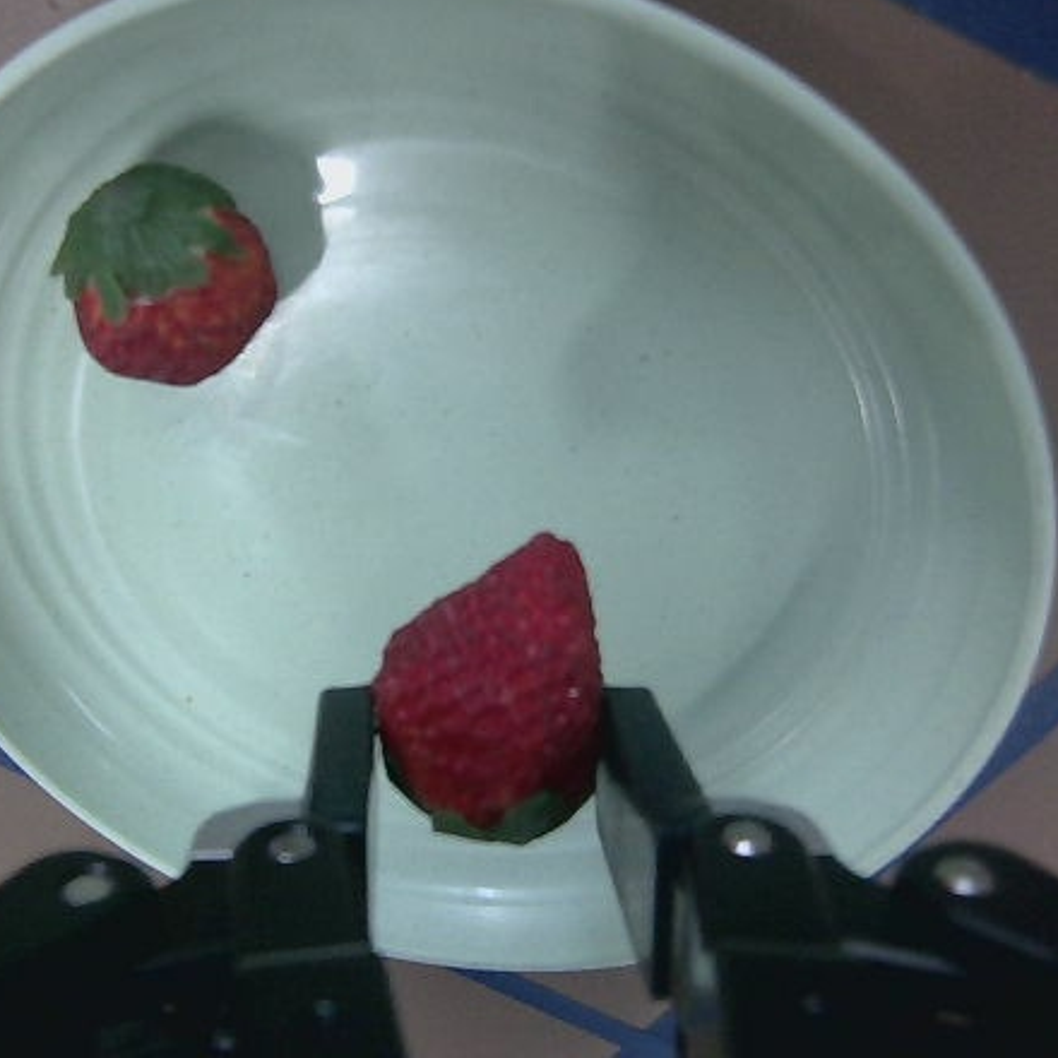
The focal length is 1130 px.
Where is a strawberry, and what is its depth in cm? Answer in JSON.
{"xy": [162, 265], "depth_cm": 15.9}
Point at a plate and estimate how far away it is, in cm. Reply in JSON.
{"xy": [621, 301], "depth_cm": 17.1}
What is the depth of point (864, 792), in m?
0.198
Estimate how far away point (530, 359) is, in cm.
18.0
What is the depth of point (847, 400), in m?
0.167
